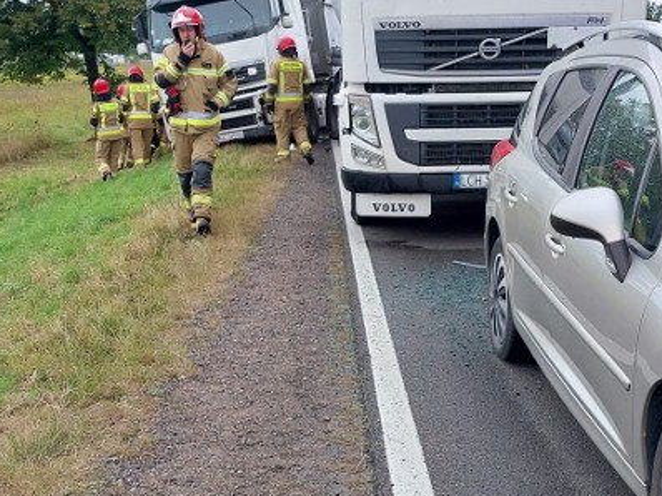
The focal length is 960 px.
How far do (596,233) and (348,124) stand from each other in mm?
5029

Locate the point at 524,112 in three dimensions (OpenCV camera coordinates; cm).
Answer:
(110, -76, 545)

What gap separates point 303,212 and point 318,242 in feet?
5.34

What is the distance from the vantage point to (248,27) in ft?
52.5

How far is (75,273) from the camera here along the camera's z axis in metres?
8.18

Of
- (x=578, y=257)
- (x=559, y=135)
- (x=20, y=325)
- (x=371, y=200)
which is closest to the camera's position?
(x=578, y=257)

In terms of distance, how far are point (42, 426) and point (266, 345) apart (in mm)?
1635

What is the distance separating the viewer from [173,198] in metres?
10.6

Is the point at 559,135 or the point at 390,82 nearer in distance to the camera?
the point at 559,135

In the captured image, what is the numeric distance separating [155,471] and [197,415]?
2.07ft

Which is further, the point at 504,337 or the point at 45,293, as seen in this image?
the point at 45,293

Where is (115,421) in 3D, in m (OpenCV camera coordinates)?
(-1.04, 0.84, 4.62)

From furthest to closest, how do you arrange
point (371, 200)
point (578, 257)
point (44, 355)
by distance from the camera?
point (371, 200), point (44, 355), point (578, 257)

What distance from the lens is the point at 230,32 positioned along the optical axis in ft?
52.7

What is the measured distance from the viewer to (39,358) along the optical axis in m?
5.66

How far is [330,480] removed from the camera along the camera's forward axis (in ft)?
12.9

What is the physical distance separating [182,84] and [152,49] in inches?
323

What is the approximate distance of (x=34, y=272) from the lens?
29.7 ft

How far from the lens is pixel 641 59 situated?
3.91 metres

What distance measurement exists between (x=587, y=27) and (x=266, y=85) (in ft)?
28.3

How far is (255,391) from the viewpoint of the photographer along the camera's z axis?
499 cm

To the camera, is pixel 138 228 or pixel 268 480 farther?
pixel 138 228

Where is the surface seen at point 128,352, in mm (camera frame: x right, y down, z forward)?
(-1154, 599, 5514)
